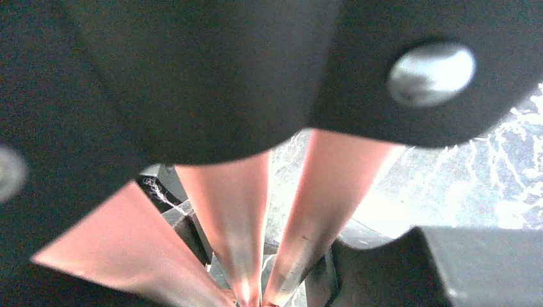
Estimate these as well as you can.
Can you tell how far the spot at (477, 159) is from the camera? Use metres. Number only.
0.324
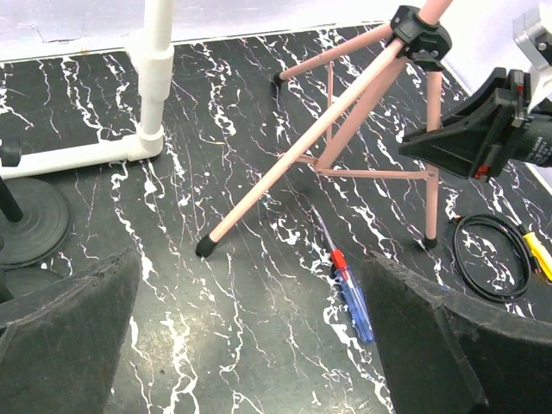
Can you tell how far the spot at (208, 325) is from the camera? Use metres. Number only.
0.421
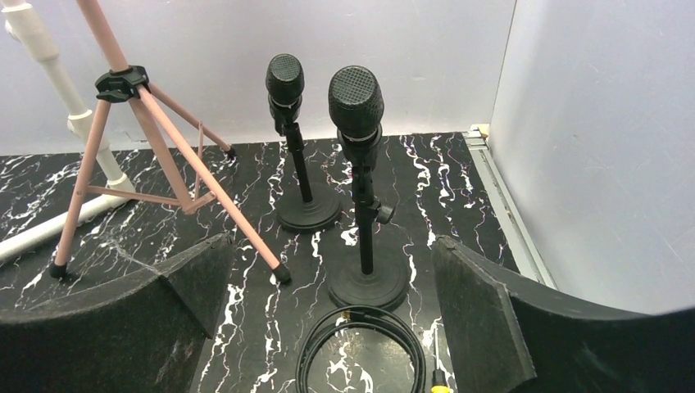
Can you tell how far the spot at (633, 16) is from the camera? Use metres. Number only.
0.353
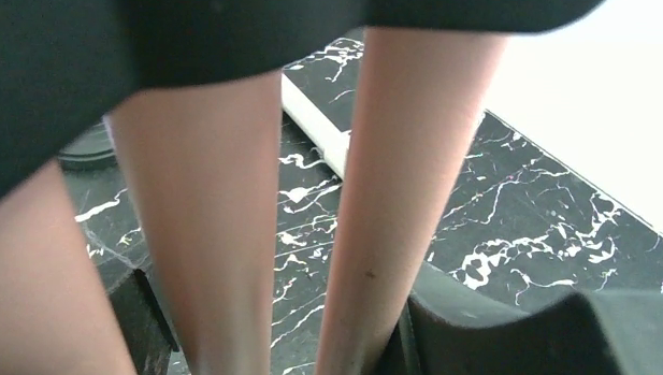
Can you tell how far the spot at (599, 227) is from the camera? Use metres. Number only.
0.440
